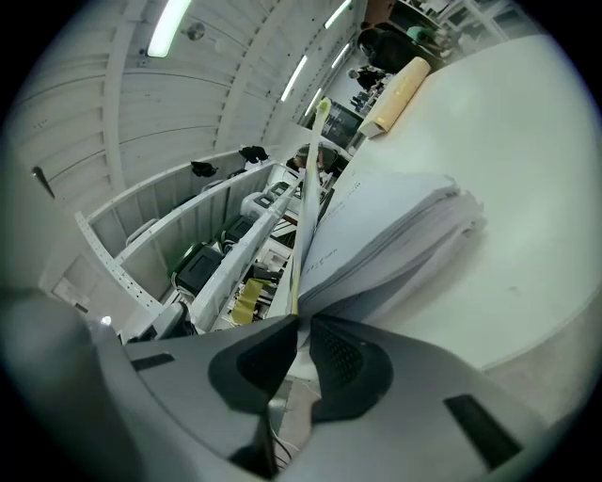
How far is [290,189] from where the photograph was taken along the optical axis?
4.317 ft

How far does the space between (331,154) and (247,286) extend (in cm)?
255.4

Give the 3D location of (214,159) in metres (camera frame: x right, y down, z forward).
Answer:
(-0.861, -0.818, 1.138)

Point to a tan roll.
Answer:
[394, 94]

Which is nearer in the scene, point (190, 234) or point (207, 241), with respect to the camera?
point (190, 234)

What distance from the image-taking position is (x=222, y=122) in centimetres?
183.7

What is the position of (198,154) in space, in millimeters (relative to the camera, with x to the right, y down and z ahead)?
(-1783, -1516, 1876)

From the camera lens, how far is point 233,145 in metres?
2.52

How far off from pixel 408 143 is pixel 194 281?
2.764 feet

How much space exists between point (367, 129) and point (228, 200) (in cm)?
115.2

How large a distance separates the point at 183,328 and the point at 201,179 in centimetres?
144.0

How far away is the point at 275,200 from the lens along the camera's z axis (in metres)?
1.27

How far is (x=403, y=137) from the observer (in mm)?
164

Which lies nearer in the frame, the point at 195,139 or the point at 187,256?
the point at 187,256

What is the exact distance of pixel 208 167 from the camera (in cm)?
89.5

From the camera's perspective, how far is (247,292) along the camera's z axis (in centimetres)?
213.6

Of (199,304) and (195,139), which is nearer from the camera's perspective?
(199,304)

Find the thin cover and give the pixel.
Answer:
(307, 207)

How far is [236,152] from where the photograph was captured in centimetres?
138.2
